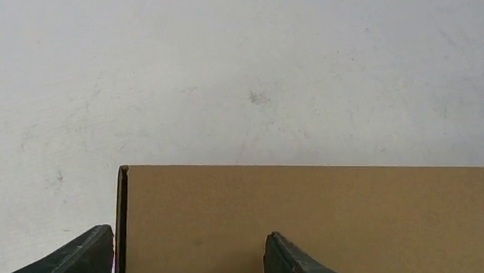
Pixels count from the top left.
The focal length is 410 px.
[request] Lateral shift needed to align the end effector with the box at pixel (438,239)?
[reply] Right 10.4 cm.
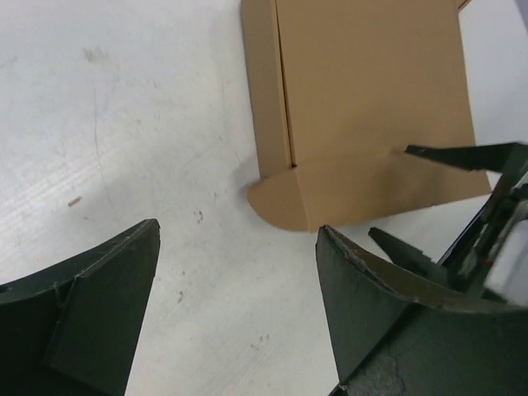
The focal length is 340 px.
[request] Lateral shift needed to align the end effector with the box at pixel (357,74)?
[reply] Right 10.9 cm.
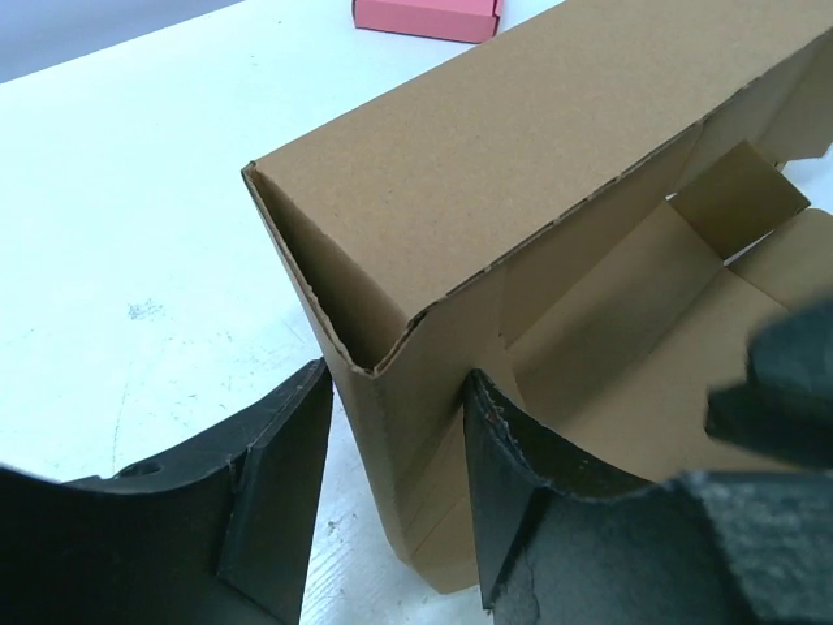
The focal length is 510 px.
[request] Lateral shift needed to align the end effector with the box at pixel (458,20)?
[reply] Right 3.8 cm.
